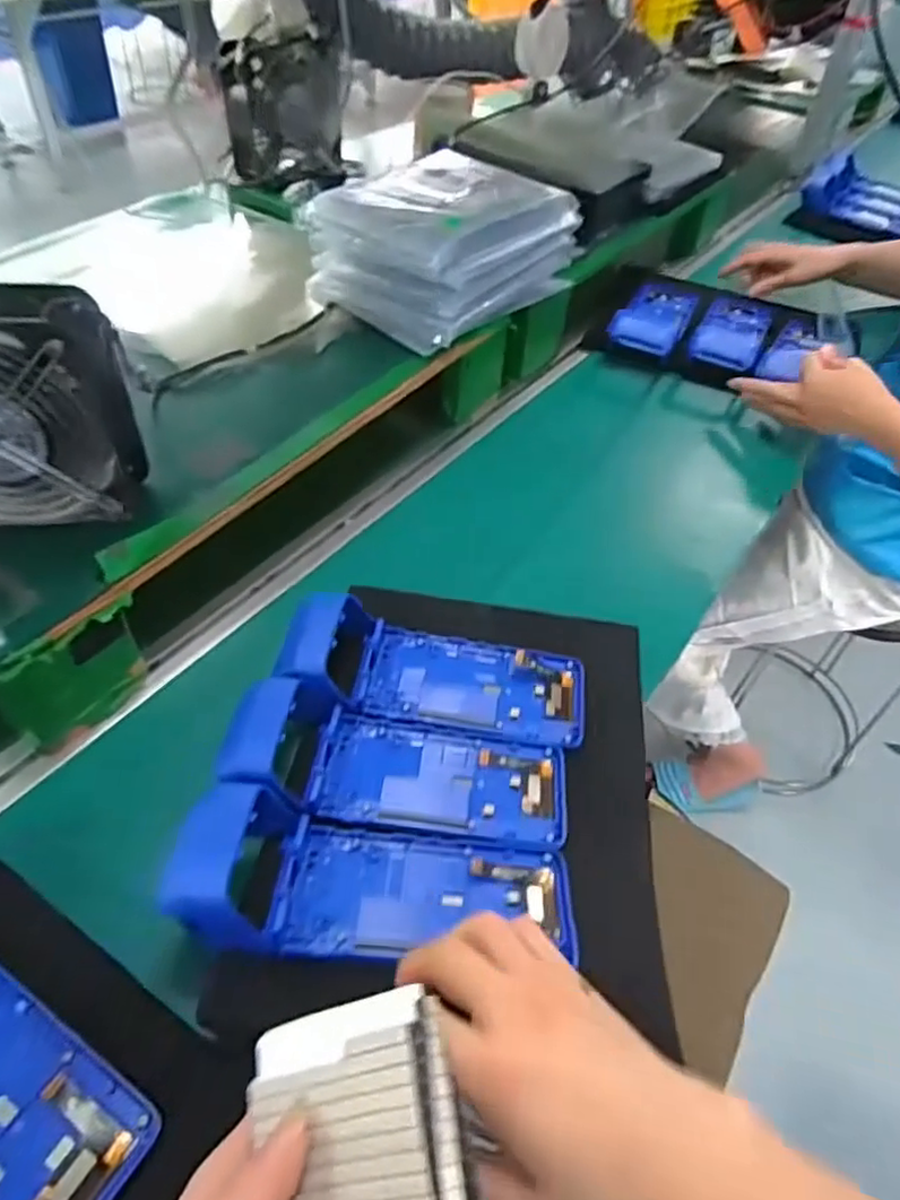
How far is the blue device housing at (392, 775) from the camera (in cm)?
46.3
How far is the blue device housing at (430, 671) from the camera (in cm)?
52.3
